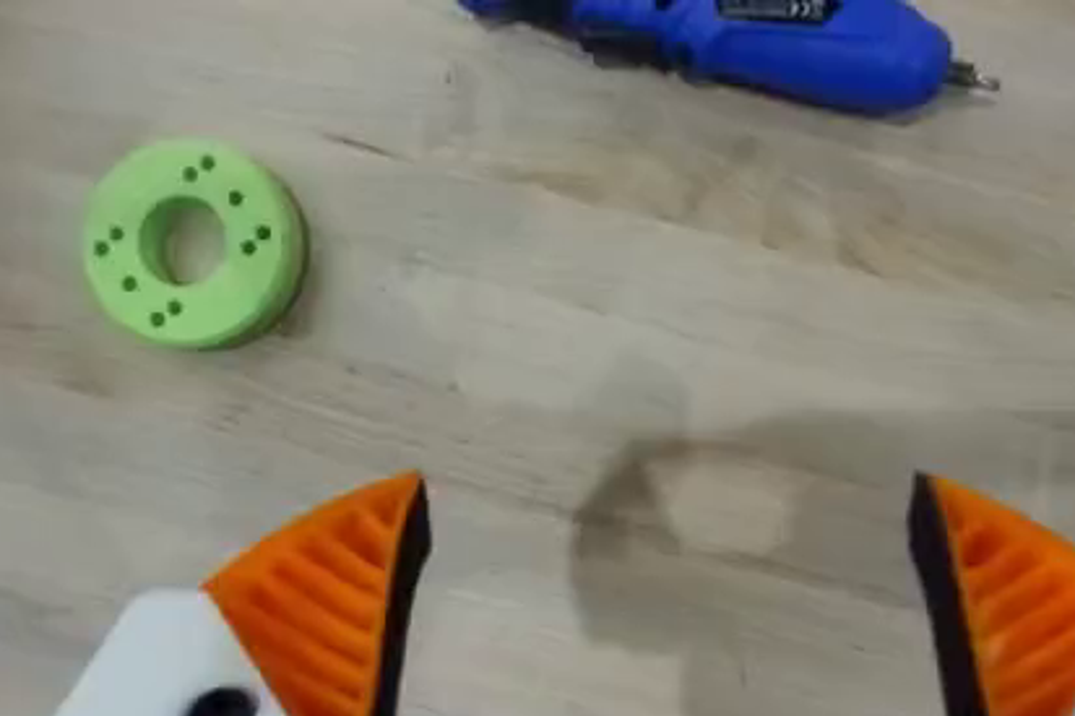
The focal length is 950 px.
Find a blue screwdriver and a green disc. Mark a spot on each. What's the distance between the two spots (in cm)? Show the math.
Blue screwdriver: at (839, 53), depth ≈ 37.9 cm
Green disc: at (178, 173), depth ≈ 40.2 cm
Gap in the image plane ≈ 27.9 cm
Depth gap = 40.2 - 37.9 = 2.3 cm
Straight-line distance = √(gap in the image plane² + depth gap²) = √(27.9² + 2.3²) = 28.0 cm
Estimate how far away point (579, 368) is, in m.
0.419
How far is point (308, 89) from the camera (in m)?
0.422
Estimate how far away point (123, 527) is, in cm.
42.2
